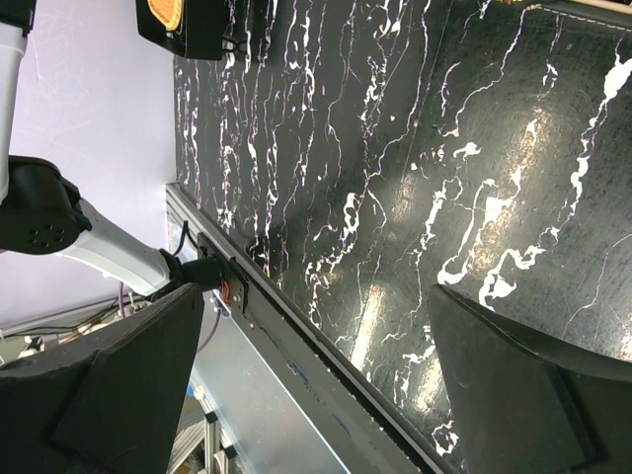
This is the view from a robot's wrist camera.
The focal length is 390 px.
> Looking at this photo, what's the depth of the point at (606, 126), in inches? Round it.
9 inches
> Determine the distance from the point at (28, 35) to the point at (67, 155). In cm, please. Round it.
56 centimeters
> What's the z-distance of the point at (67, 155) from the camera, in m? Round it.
0.76 meters
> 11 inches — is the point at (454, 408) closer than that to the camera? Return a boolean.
True
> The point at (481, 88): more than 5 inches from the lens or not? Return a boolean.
True
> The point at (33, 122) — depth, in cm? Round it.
70 centimeters
